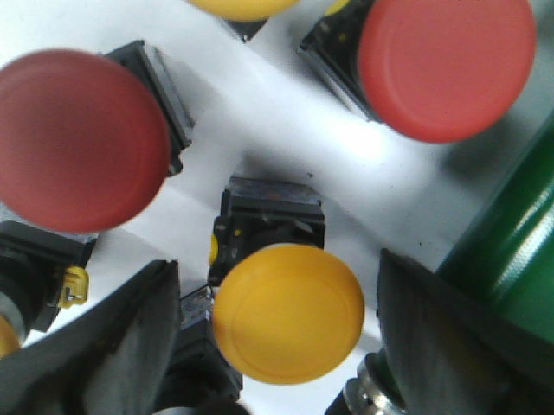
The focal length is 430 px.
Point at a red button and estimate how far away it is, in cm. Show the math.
Location: (445, 65)
Edges: (359, 71), (529, 71)
Span in pixels = 529 − 359 = 170 px
Physical span ≈ 3.7 cm
Depth = focal length × physical span ÷ span in pixels = 430 × 3.7 ÷ 170 = 9.4 cm
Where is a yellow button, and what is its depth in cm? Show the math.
Location: (289, 304)
Edges: (214, 314), (363, 314)
Span in pixels = 363 − 214 = 149 px
Physical span ≈ 3.7 cm
Depth = focal length × physical span ÷ span in pixels = 430 × 3.7 ÷ 149 = 10.7 cm
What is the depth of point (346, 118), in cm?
17.1
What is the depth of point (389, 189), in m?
0.182
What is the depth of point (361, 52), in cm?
9.2
